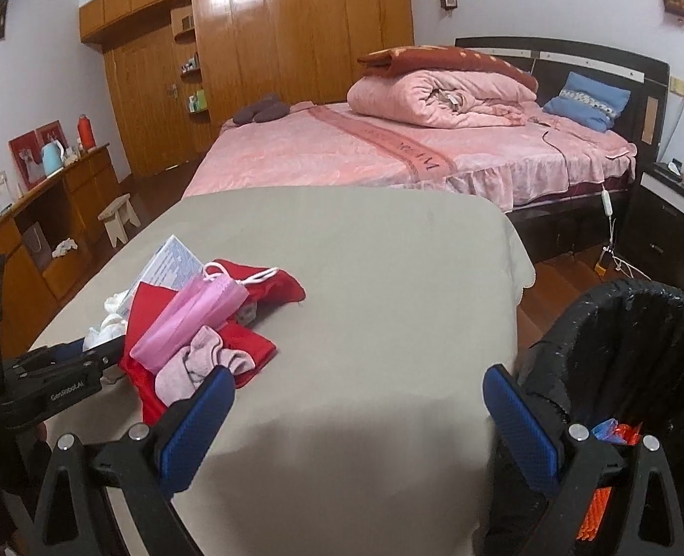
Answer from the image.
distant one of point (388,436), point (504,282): point (504,282)
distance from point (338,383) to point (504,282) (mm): 180
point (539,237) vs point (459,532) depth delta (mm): 816
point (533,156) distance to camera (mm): 768
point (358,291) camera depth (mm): 264
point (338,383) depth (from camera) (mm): 195
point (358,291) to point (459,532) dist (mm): 203
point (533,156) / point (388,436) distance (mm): 968
